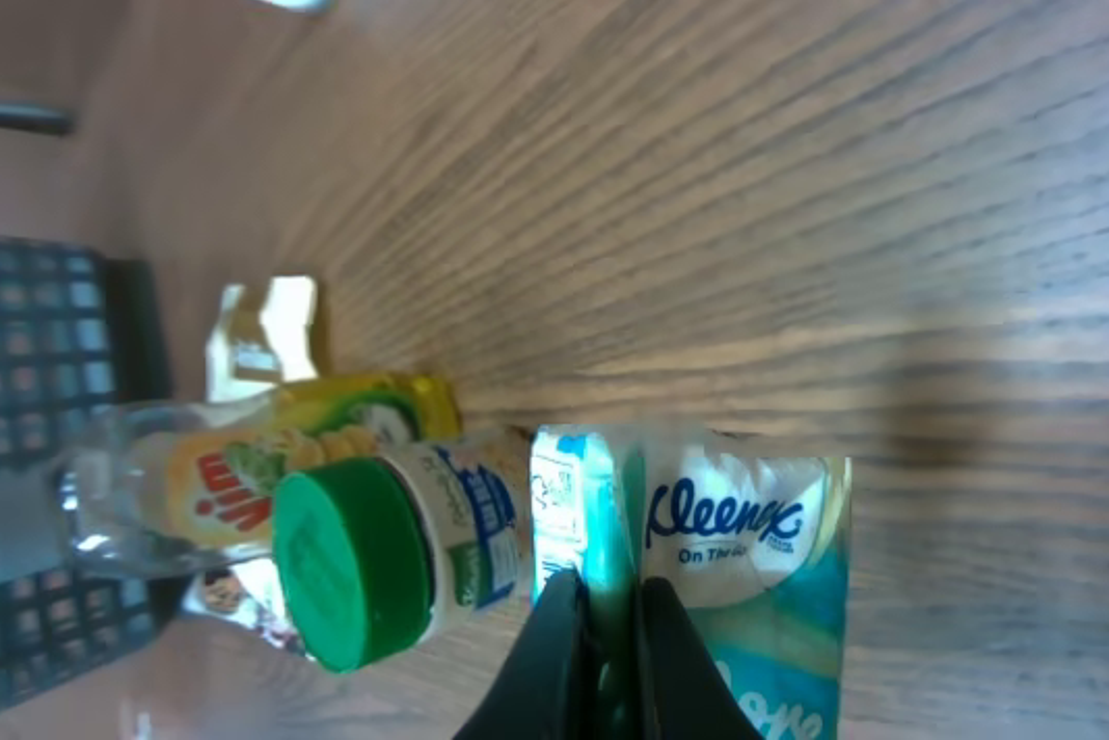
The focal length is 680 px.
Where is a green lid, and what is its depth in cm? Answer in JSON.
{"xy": [349, 539], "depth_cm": 19.5}
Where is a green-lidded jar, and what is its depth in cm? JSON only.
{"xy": [399, 522], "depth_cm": 20.5}
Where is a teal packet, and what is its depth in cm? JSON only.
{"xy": [667, 501], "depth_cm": 9.6}
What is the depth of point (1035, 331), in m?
0.144
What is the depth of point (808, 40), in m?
0.171
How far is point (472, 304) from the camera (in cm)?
28.1
